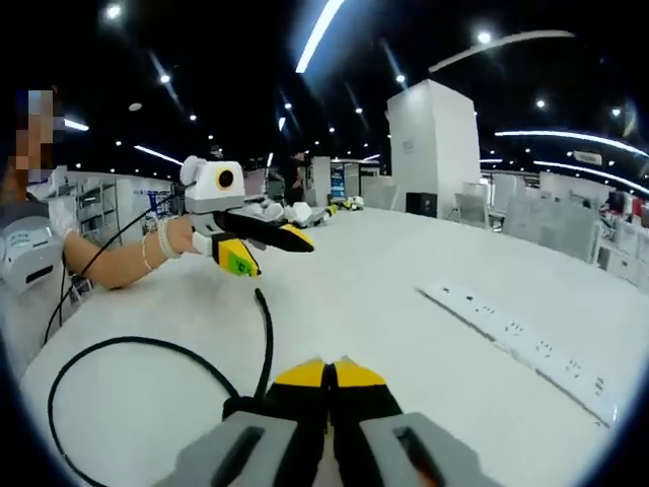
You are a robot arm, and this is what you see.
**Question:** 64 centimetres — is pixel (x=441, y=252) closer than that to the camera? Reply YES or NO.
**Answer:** YES

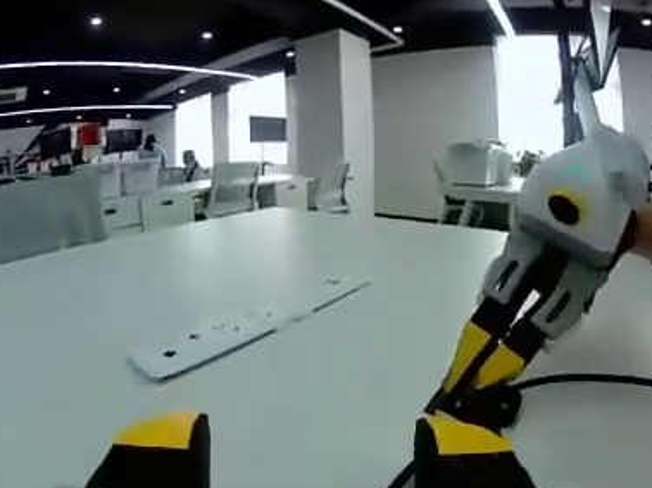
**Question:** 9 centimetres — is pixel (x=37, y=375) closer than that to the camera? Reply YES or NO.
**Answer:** NO

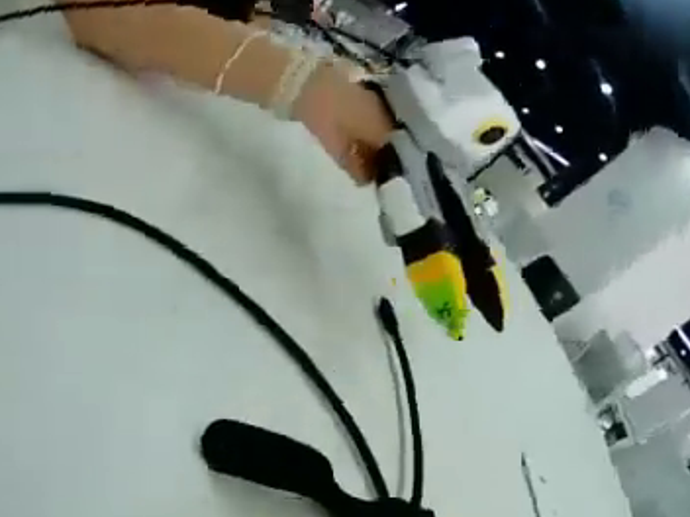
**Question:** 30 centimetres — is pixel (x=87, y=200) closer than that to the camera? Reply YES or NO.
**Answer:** YES

